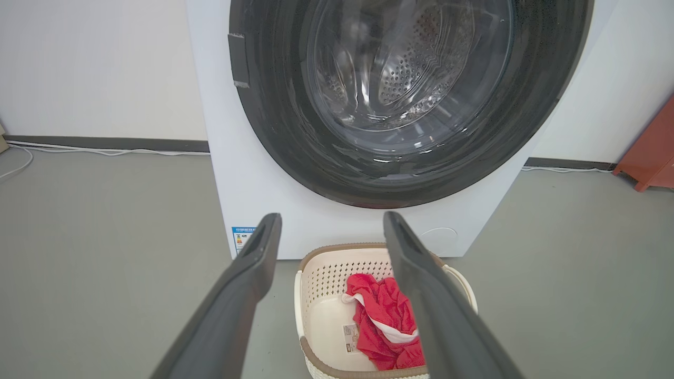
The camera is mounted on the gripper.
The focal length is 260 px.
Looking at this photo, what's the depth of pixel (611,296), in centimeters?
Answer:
65.5 centimeters.
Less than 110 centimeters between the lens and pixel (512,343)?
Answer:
Yes.
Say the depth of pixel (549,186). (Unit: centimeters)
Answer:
105.4 centimeters.
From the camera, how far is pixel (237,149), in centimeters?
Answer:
45.6 centimeters.
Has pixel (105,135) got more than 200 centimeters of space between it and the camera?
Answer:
No.
